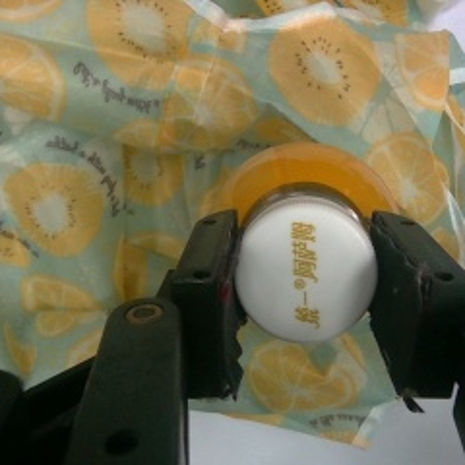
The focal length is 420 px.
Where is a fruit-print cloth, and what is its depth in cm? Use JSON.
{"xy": [86, 111], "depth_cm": 17.7}
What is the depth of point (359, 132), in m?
0.184
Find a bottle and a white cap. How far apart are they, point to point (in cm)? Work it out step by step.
Bottle: at (303, 192), depth ≈ 9.7 cm
White cap: at (307, 266), depth ≈ 9.2 cm
Difference in the image plane ≈ 1.7 cm
Depth difference = 9.7 − 9.2 = 0.5 cm
Straight-line distance = √(difference in the image plane² + depth difference²) = √(1.7² + 0.5²) = 1.8 cm
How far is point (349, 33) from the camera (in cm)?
17.6
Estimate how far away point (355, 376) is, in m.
0.176
